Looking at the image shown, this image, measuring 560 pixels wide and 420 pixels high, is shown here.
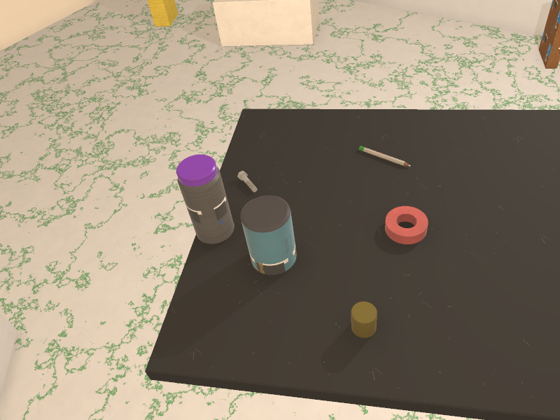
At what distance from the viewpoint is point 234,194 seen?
2.989ft

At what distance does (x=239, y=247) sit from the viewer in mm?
821

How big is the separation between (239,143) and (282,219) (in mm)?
360

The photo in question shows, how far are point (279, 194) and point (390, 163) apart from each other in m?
0.22

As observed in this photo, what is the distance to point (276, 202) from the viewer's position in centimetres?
72.8

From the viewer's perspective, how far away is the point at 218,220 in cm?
79.2

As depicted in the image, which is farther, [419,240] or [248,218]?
[419,240]

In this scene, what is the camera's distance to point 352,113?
41.17 inches

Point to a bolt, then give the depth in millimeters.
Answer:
(245, 178), 920 millimeters

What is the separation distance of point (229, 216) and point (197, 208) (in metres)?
0.07

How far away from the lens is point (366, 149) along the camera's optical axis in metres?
0.94

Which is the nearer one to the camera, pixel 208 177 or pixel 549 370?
pixel 549 370

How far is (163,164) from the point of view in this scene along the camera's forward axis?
93.12 inches

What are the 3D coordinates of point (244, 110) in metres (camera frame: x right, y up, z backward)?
(-0.079, 0.221, -1.096)

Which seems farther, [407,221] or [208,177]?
[407,221]

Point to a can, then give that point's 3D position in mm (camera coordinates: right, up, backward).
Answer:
[269,234], at (-14, -35, -701)

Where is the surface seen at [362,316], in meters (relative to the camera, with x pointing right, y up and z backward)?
(0.110, -0.142, -0.661)

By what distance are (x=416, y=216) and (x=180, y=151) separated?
1.79 metres

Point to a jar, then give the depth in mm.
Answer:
[205,198], 750 mm

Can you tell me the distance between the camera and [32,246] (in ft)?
6.83
